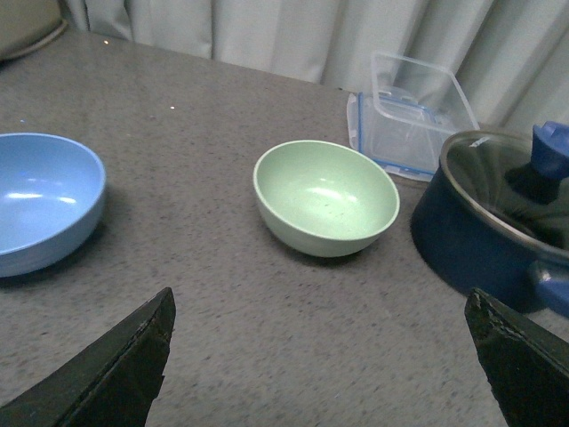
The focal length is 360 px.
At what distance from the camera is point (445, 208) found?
32.2cm

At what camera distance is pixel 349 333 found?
28.8 cm

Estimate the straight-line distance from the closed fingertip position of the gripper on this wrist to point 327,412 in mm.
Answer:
181

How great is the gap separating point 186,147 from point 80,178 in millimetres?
138

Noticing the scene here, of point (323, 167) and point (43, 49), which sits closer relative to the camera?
point (323, 167)

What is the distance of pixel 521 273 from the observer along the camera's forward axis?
28.7cm

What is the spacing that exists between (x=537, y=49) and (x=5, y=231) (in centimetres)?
73.7

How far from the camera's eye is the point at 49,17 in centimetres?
55.7

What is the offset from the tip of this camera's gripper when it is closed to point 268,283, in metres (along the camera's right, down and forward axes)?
(-0.023, 0.034, 0.209)

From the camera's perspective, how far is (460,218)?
30.5 cm

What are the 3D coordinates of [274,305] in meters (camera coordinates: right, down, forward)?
(-0.009, 0.073, 0.294)

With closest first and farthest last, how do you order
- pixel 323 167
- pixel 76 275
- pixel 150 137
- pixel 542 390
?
pixel 542 390
pixel 76 275
pixel 323 167
pixel 150 137

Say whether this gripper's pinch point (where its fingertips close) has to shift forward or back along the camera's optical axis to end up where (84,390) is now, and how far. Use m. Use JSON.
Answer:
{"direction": "back", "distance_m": 0.036}

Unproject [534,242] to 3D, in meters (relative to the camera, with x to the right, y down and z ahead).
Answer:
(0.189, 0.018, 0.265)

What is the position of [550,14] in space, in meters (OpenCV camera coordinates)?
(0.388, -0.297, 0.514)

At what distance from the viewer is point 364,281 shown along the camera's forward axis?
0.33 meters

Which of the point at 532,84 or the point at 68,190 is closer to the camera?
the point at 68,190

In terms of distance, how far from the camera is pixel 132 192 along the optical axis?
36.1 cm

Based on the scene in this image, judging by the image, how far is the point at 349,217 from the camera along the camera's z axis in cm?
37.4

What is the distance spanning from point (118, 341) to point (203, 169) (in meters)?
0.34

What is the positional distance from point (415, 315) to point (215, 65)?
0.52 m

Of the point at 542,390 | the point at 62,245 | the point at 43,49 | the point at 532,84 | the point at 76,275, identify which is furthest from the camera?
the point at 532,84

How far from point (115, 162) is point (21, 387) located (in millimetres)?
239

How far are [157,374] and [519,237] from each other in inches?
10.95

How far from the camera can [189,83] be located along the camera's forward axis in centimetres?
55.0

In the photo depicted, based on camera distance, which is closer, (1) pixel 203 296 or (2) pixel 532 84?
(1) pixel 203 296

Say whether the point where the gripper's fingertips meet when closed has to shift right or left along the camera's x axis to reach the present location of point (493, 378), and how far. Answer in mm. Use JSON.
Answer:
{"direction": "right", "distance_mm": 45}
